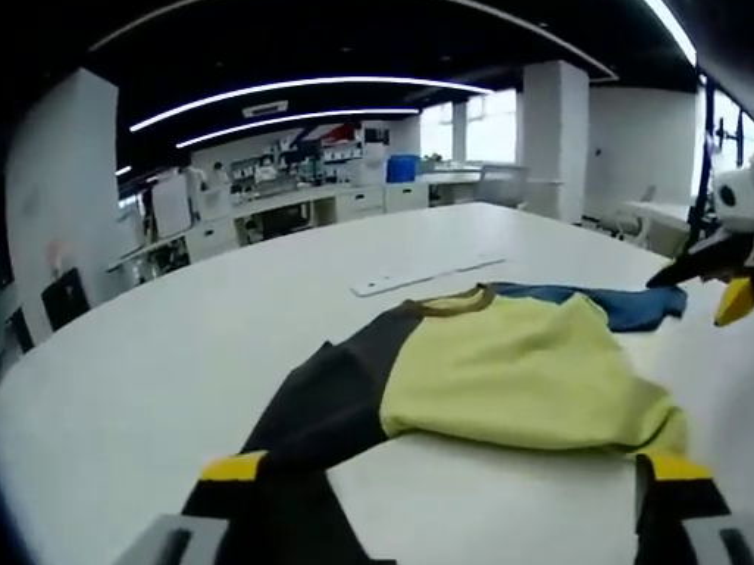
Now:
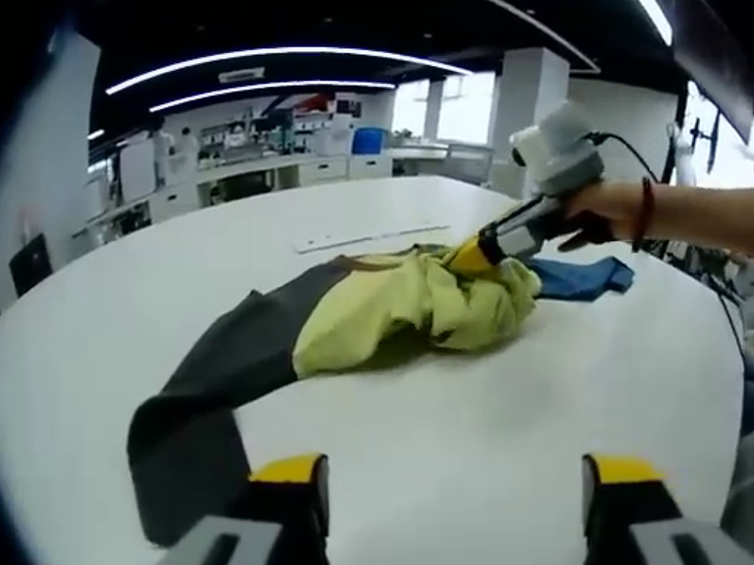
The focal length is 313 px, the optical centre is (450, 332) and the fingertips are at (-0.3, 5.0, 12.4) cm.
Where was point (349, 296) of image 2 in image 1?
[426, 346]
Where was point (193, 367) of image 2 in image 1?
[275, 425]
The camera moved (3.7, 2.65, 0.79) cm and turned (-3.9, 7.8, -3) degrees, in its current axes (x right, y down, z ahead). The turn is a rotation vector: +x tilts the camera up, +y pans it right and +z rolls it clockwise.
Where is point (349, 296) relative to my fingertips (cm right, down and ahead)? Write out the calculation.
In image 1: (426, 346)
Lens distortion: too large to triangulate
Estimated depth ≈ 32.2 cm
Right of the camera ≈ -10.9 cm
Down from the camera ≈ -3.8 cm
Offset = (right, down, depth) − fingertips = (-10.9, -3.8, 32.2) − (-0.3, 5.0, 12.4) = (-10.6, -8.8, 19.8) cm
Is that point where the fingertips would close? no
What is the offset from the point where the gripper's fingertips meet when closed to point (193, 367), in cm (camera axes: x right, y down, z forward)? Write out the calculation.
In image 1: (275, 425)
Lens distortion: too large to triangulate
Estimated depth ≈ 20.4 cm
Right of the camera ≈ -22.7 cm
Down from the camera ≈ 3.1 cm
Offset = (right, down, depth) − fingertips = (-22.7, 3.1, 20.4) − (-0.3, 5.0, 12.4) = (-22.4, -1.9, 8.0) cm
Is that point where the fingertips would close? no
